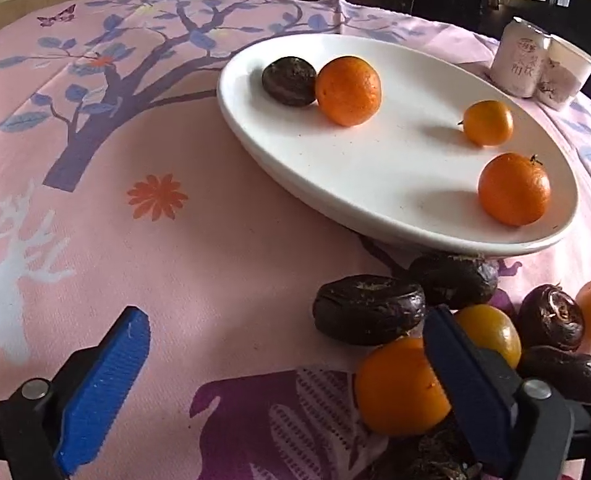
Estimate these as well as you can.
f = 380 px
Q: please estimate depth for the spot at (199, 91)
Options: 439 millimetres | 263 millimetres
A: 263 millimetres
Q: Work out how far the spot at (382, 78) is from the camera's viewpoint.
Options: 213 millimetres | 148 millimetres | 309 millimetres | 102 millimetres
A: 309 millimetres
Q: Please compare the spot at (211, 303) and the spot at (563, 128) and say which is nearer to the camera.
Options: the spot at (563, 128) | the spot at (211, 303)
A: the spot at (211, 303)
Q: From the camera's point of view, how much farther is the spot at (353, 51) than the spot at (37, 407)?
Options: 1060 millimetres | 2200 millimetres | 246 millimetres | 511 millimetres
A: 246 millimetres
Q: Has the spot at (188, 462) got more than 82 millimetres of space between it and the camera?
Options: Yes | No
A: Yes
